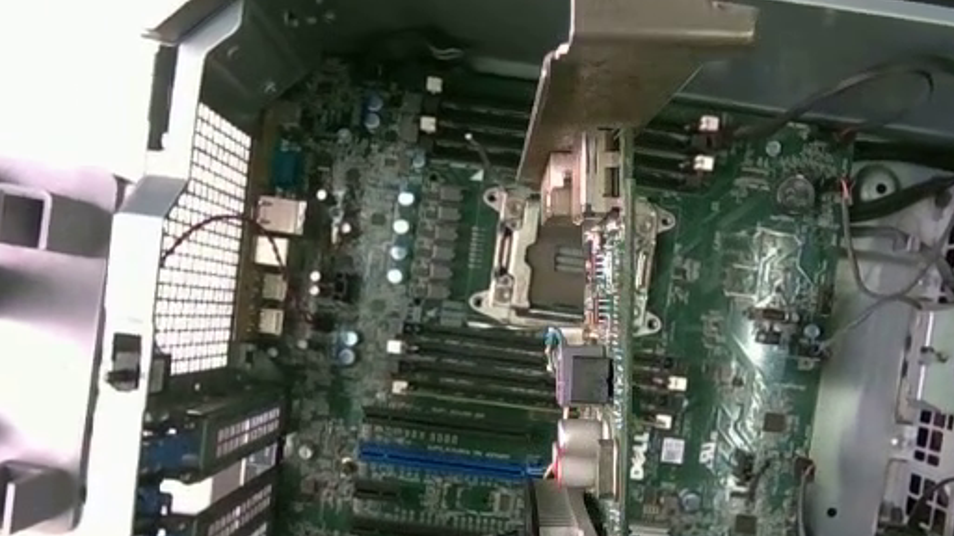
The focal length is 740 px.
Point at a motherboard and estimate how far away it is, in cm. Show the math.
Position in the image: (415, 289)
Edge pixels: (257, 341), (813, 402)
Apparent span = √((813 - 257)² + (402 - 341)²) = 559 px
True span ≈ 30.1 cm
Distance from the camera = focal length × true span / apparent span = 740 × 30.1 / 559 = 39.8 cm
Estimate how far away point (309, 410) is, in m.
0.396
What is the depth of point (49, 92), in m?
0.404
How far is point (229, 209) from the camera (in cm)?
33.5
